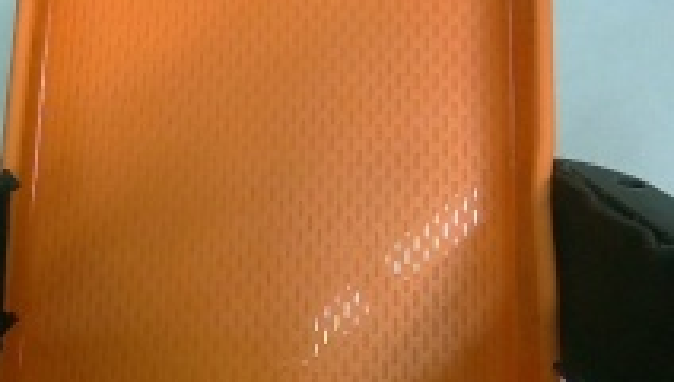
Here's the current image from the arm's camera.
> What's the distance to the case @ 278,189 from the camera position?
From the viewpoint of this photo, the case @ 278,189 is 9.1 cm away.
> What's the 3D distance the spot at 268,128 to the case @ 278,189?
The actual distance between the spot at 268,128 and the case @ 278,189 is close to 0.8 cm.
> depth from camera for the spot at 147,256
The camera depth at the spot at 147,256 is 8.8 cm.
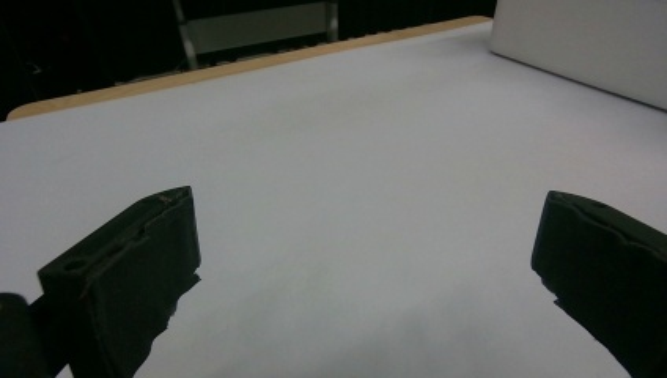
> What's the distance to the spot at 647,249 from the camera position?
From the viewpoint of this photo, the spot at 647,249 is 6.3 cm away.
> What's the 3D distance the spot at 445,103 to the white box @ 581,48?
The actual distance between the spot at 445,103 and the white box @ 581,48 is close to 16.6 cm.
> depth from camera for the white box @ 581,48
The camera depth at the white box @ 581,48 is 36.8 cm.
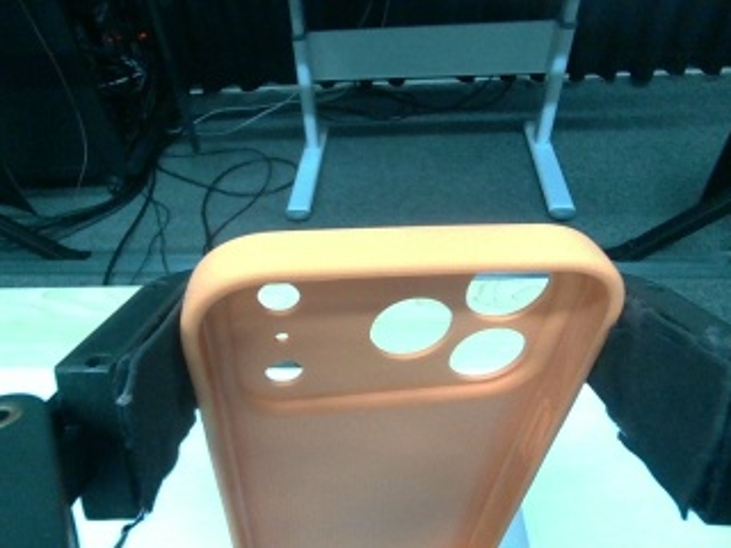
> What's the distance to the spot at 250,348 from the camera position?
From the viewpoint of this photo, the spot at 250,348 is 8.5 cm away.
> What's the 3D distance the orange phone case @ 400,387 to the spot at 37,371?
The actual distance between the orange phone case @ 400,387 and the spot at 37,371 is close to 33.9 cm.
> depth from camera for the orange phone case @ 400,387
The camera depth at the orange phone case @ 400,387 is 9.4 cm.
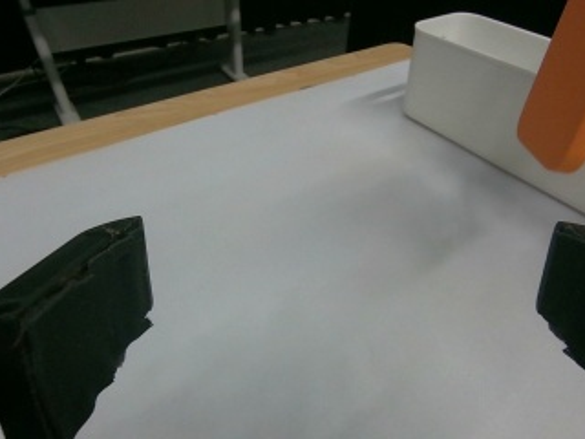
> What's the distance to the white bin @ 507,101 from the camera position?
From the viewpoint of this photo, the white bin @ 507,101 is 33.6 cm away.
> What's the 3D distance the spot at 461,364 to the white bin @ 507,101?
The actual distance between the spot at 461,364 and the white bin @ 507,101 is close to 23.3 cm.
> depth from camera for the spot at 132,324
The camera depth at the spot at 132,324 is 8.3 cm.
